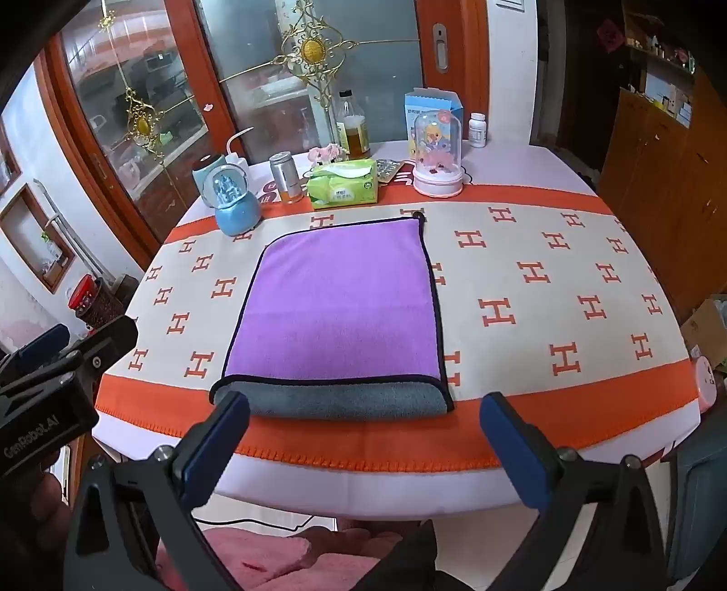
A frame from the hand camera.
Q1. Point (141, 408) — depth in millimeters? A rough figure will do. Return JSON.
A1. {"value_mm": 330}

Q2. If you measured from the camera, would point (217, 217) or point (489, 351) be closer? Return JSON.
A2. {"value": "point (489, 351)"}

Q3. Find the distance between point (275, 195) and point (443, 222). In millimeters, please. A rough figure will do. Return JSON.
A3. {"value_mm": 408}

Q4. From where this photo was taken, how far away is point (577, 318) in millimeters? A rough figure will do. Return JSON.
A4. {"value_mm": 320}

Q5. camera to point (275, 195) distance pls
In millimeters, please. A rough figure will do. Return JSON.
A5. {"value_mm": 612}

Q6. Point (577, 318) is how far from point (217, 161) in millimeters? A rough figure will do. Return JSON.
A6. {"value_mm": 828}

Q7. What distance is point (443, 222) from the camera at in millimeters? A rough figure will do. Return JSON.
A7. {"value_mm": 465}

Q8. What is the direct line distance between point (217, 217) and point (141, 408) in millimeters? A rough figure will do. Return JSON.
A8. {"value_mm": 398}

